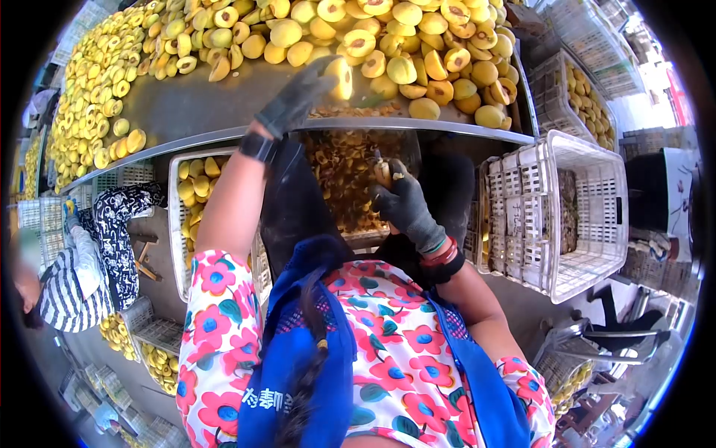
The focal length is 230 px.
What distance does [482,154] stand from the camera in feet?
2.870

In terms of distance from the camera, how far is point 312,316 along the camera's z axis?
0.241 metres

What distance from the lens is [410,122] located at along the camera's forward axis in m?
0.419

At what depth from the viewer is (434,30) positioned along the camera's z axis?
1.155 feet

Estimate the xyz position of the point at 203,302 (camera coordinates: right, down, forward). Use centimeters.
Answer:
(-16.6, 8.8, 19.6)

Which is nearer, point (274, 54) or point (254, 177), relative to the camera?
point (254, 177)

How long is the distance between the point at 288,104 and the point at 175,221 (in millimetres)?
652

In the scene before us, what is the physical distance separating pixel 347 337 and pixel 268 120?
0.973ft

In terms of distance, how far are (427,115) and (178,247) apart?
2.860ft

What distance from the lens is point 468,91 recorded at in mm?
417

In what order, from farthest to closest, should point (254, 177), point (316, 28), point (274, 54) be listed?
point (274, 54) > point (316, 28) > point (254, 177)

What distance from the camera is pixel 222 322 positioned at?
0.187 m

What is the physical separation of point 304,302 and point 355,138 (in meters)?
0.581

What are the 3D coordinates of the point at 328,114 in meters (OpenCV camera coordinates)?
(-0.062, -0.228, 0.458)

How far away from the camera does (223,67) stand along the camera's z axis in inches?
15.91

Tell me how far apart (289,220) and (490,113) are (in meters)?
0.486

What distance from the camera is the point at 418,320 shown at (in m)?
0.270

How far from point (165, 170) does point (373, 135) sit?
0.846 meters

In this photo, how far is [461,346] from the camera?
0.706ft

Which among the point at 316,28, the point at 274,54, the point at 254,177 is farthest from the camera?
the point at 274,54

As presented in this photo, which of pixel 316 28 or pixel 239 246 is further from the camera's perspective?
pixel 316 28

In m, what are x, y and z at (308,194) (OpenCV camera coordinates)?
(-0.093, -0.049, 0.435)
